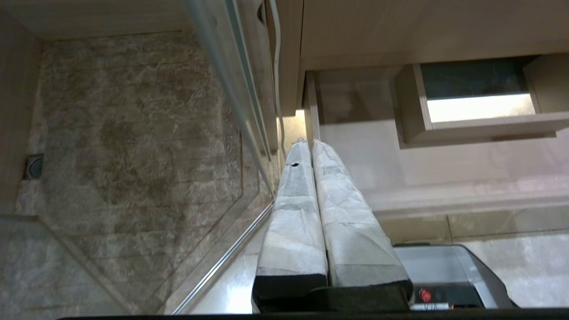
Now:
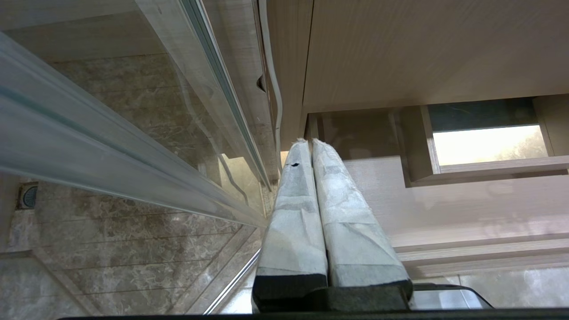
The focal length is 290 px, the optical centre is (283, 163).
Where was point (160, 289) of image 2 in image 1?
[162, 255]
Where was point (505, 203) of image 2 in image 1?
[495, 164]
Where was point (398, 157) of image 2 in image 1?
[393, 120]
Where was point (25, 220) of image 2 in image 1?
[31, 190]
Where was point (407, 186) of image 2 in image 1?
[401, 147]
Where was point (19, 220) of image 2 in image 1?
[26, 190]
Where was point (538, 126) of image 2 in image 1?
[527, 94]
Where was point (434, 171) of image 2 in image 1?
[427, 127]
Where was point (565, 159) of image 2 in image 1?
[551, 116]
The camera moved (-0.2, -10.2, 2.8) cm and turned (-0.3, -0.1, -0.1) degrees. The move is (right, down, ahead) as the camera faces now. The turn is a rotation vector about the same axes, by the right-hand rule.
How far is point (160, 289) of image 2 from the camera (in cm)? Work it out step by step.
Same point in image 1: (162, 255)
Lens distortion: small
Corrected for the turn = (162, 255) rotated by (0.3, 0.1, 0.1) degrees = (163, 253)
Shift in y = 253 - 289 = -36 px
Pixels from centre = 253 - 163 = 90 px
Depth = (focal length * move down - pixels from centre * move ahead) / shift = (290 * (-10.2) - 90 * 2.8) / (-36) = (-2958 - 252) / (-36) = -3210 / (-36) = 89.2 cm
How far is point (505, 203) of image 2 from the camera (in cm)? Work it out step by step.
Same point in image 1: (495, 164)
Lens distortion: small
Corrected for the turn = (495, 164) rotated by (0.3, 0.1, 0.1) degrees = (496, 163)
Shift in y = 163 - 203 = -40 px
Pixels from centre = 163 - 163 = 0 px
Depth = (focal length * move down - pixels from centre * move ahead) / shift = (290 * (-10.2) - 0 * 2.8) / (-40) = (-2958 - 0) / (-40) = -2958 / (-40) = 74.0 cm
